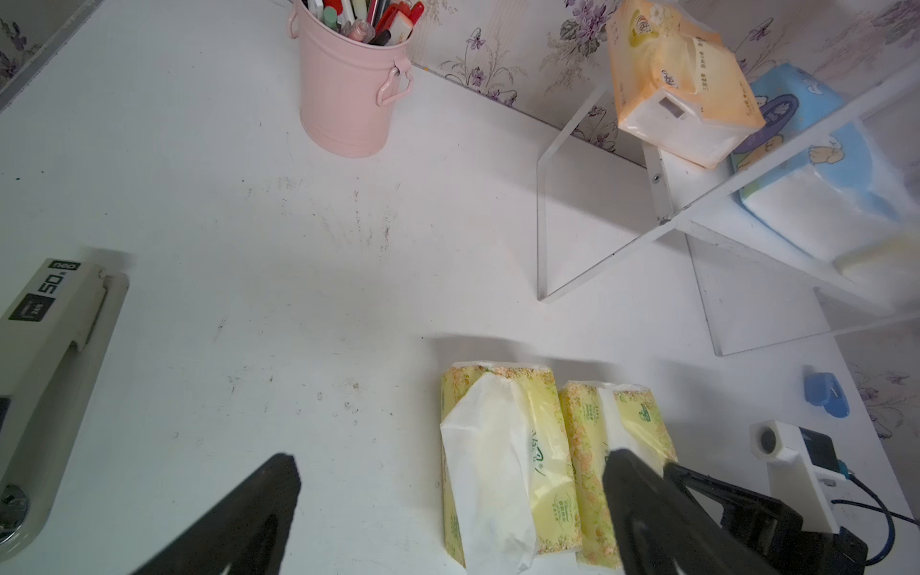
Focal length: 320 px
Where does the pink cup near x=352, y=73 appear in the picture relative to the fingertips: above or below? above
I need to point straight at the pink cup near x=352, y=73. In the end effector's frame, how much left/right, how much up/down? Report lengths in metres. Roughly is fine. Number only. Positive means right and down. -0.08, -0.11
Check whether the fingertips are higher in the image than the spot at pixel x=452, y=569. yes
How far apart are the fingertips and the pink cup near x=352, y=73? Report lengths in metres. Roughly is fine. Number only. 0.28
